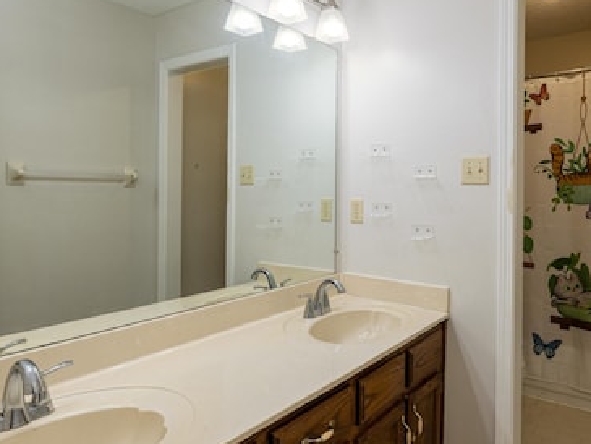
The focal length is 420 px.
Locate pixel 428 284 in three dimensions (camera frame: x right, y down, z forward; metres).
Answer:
(0.58, 0.27, 1.75)

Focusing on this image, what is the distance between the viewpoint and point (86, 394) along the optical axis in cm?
113

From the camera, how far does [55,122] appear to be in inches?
48.2

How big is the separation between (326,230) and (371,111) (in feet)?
1.98

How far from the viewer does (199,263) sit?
1.58 meters

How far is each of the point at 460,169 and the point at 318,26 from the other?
912 millimetres

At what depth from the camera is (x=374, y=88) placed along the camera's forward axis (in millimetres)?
1867

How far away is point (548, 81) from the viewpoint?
7.84ft

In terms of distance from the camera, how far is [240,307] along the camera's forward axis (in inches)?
63.7

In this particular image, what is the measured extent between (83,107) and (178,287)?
621 mm

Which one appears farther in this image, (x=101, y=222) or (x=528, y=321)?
(x=528, y=321)

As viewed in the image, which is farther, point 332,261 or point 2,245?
point 332,261

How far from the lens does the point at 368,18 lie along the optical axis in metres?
1.88

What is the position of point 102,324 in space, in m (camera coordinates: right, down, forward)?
(-0.52, 0.28, 1.30)

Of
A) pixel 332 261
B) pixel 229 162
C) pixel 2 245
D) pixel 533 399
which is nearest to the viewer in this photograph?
pixel 2 245

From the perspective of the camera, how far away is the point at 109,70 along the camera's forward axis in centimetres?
131

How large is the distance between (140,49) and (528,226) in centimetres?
238

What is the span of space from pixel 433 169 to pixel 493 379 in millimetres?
875

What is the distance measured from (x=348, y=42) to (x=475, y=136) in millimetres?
784

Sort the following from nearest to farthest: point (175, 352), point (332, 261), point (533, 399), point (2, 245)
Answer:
point (2, 245) → point (175, 352) → point (332, 261) → point (533, 399)

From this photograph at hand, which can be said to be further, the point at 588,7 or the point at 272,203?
the point at 588,7

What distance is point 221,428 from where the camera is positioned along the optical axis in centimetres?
93

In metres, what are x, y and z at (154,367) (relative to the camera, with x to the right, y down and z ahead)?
(-0.38, 0.40, 1.29)
